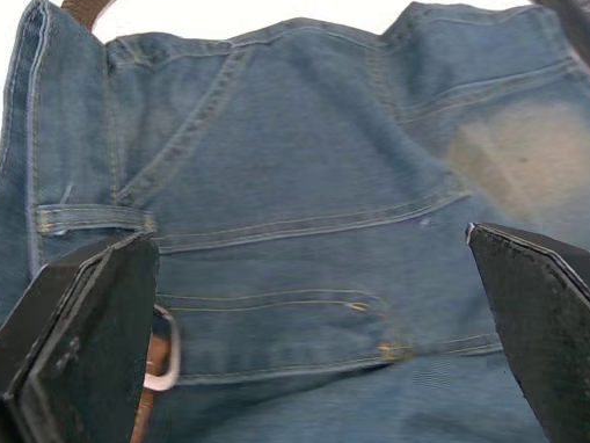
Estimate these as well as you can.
**Work out which of pixel (460, 86) and pixel (354, 332) is closer to the camera.**
Pixel (354, 332)

**Let me know the depth of pixel (195, 140).**
10.6 in

**Tell me which of pixel (195, 45) and pixel (109, 267) is more distant from the lens.**
Pixel (195, 45)

